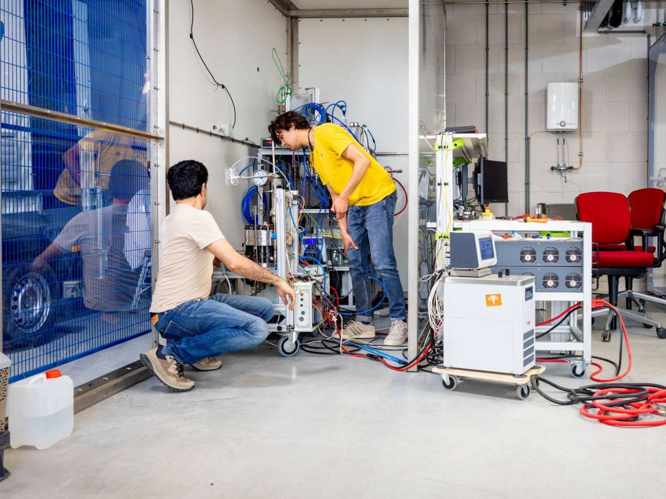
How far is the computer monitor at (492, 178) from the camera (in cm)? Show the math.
Edge pixels: (486, 158), (486, 204)
Real size ~ 30.1 cm
Size in pixels = 204 - 158 = 46 px
Focal length ~ 640 px
Distance = focal length * real size / size in pixels = 640 * 30.1 / 46 = 418.8 cm
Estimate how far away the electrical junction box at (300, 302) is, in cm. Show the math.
Edge pixels: (298, 278), (299, 332)
Real size ~ 30.3 cm
Size in pixels = sqrt((299 - 298)**2 + (332 - 278)**2) = 54 px
Distance = focal length * real size / size in pixels = 640 * 30.3 / 54 = 359.1 cm
